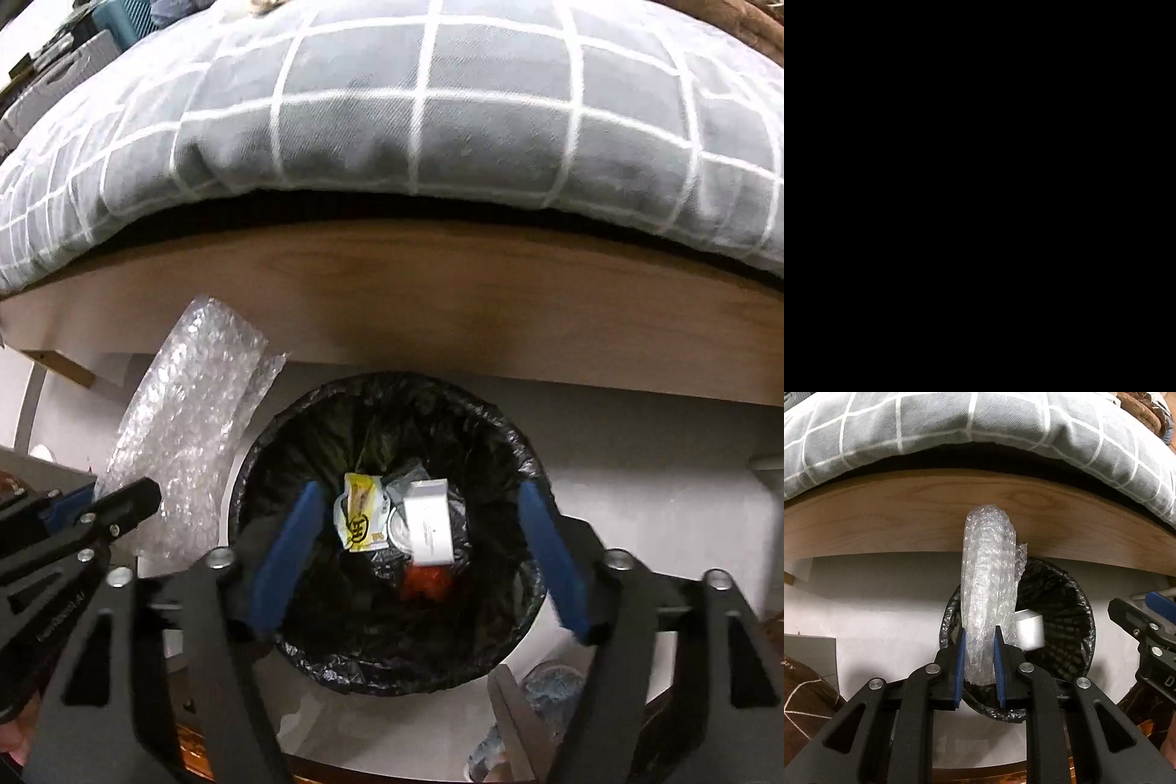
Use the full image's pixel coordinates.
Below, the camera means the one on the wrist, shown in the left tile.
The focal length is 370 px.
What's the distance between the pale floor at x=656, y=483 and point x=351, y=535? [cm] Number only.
48.0

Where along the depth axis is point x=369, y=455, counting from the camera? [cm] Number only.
45.0

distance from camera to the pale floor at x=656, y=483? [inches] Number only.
18.6

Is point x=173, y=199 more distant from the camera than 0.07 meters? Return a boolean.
True

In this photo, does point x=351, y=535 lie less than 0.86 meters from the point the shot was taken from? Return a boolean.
True

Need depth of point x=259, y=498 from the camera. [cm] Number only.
32.9

